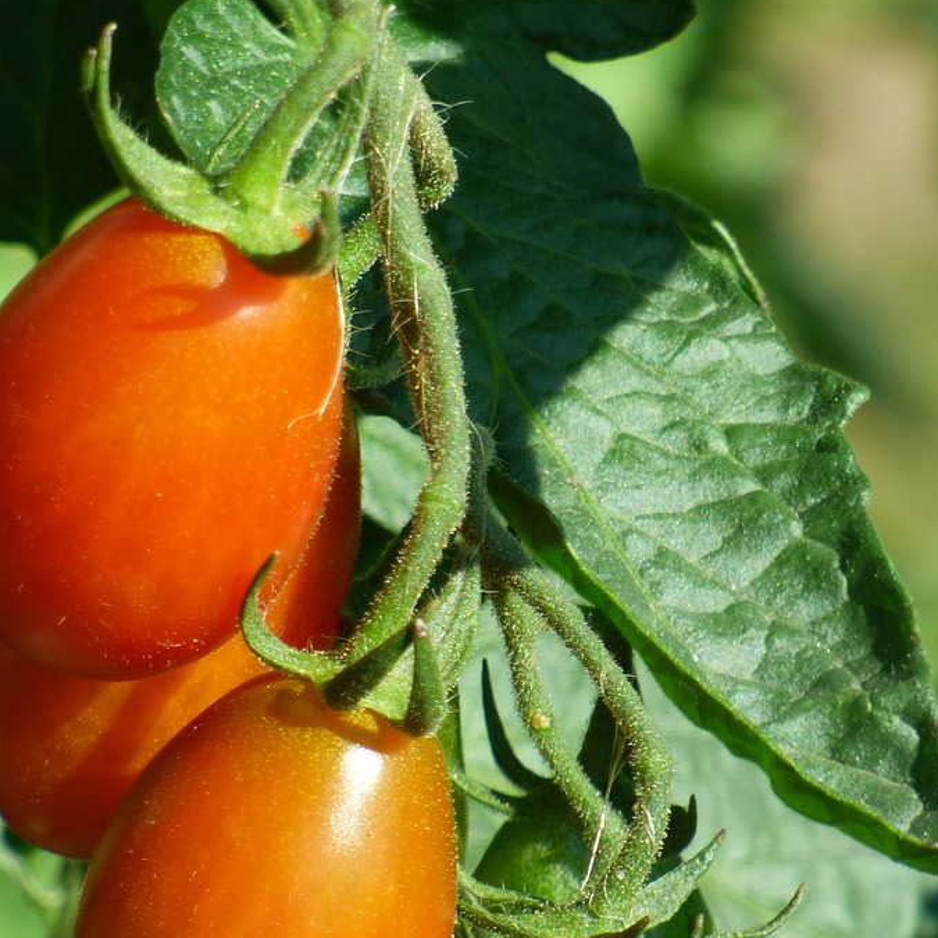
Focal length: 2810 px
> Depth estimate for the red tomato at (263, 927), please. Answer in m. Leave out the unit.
0.251
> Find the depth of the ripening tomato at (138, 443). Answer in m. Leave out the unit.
0.246
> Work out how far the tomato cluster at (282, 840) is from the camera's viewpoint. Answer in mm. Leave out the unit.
252
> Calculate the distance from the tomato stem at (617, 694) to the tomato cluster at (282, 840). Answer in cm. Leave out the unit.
3.5
